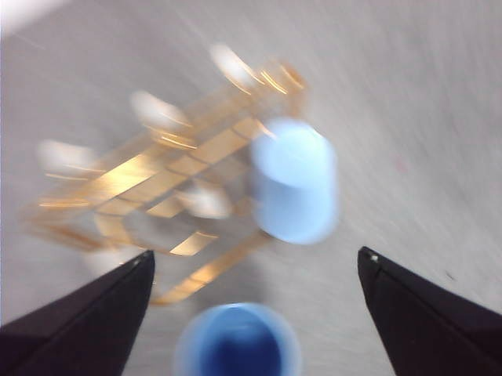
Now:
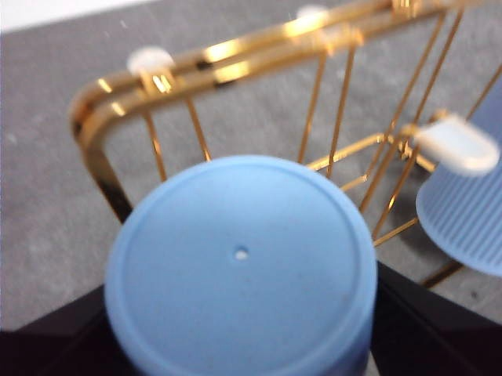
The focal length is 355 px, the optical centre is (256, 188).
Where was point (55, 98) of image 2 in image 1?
[7, 134]
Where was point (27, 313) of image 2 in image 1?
[45, 298]
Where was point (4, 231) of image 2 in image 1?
[11, 250]
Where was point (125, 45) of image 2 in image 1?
[47, 67]
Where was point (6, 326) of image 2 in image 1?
[36, 308]
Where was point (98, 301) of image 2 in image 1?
on the gripper
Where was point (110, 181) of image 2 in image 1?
moved
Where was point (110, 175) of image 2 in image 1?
moved
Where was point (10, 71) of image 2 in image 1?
out of view
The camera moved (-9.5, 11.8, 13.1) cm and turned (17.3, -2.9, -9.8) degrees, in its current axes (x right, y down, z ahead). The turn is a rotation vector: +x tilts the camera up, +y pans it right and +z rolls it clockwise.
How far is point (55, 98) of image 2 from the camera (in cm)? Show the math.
Same point in image 1: (7, 134)
Lens distortion: small
Without the rotation = (7, 134) rotated by (-17.3, 2.9, 9.8) degrees = (40, 203)
Shift in y = 203 - 98 = 105 px
Pixels from centre = 203 - 188 = 15 px
Depth = (focal length * move down - pixels from centre * move ahead) / shift = (355 * 11.8 - 15 * 13.1) / 105 = (4189 - 196.5) / 105 = 3992.5 / 105 = 38.0 cm
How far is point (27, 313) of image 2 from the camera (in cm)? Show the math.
Same point in image 1: (45, 298)
Lens distortion: small
Without the rotation = (45, 298) rotated by (-17.3, 2.9, 9.8) degrees = (15, 382)
Shift in y = 382 - 313 = 69 px
Pixels from centre = 382 - 188 = 194 px
Depth = (focal length * move down - pixels from centre * move ahead) / shift = (355 * 11.8 - 194 * 13.1) / 69 = (4189 - 2541.4) / 69 = 1647.6 / 69 = 23.9 cm
